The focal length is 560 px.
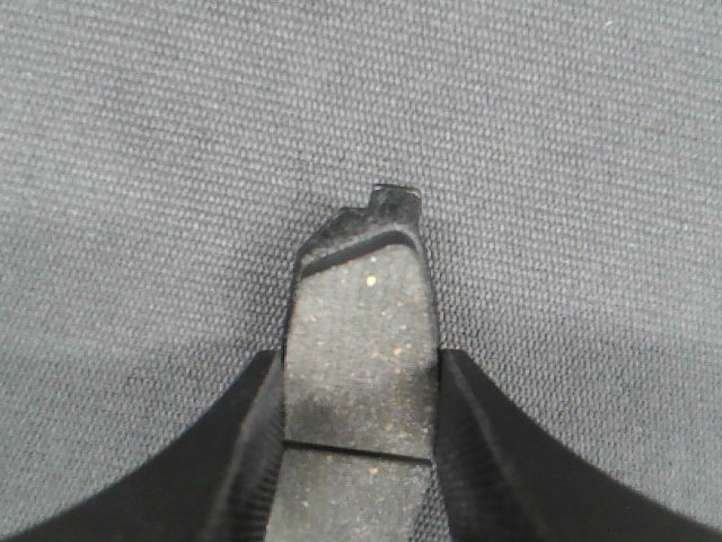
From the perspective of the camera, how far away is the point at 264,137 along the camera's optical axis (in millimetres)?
135

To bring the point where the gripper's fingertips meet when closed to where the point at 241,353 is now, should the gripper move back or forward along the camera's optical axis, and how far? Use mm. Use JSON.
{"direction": "forward", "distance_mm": 21}

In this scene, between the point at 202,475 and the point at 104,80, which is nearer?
the point at 202,475

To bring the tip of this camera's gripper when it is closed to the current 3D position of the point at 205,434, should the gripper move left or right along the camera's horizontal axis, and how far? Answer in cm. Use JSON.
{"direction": "left", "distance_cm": 2.3}

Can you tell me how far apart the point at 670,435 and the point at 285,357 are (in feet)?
0.34

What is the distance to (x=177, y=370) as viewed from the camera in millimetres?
141

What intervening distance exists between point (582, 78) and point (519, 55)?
1.6cm

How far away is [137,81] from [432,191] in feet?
0.24

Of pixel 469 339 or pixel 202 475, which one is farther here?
pixel 469 339

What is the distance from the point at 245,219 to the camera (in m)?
0.14

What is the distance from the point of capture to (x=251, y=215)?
0.14 meters

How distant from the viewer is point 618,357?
0.471 ft

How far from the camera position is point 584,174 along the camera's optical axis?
0.452ft

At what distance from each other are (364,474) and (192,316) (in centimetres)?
5.7

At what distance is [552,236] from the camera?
0.457 ft

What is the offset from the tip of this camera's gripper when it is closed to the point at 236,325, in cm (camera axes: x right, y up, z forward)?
(-3.1, 1.2, 2.0)

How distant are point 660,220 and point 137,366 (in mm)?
135

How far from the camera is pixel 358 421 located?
11.8cm

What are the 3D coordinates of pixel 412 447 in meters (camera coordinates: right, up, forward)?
(0.011, -0.042, 0.119)

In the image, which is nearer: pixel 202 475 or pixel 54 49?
pixel 202 475

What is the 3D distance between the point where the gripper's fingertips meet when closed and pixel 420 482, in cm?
2.3

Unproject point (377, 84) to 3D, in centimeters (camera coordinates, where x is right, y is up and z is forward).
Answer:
(0.4, 4.0, 13.4)

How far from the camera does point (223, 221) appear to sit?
137mm

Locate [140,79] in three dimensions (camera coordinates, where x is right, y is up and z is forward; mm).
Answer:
(-52, 41, 132)

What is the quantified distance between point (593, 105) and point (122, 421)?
0.461 ft
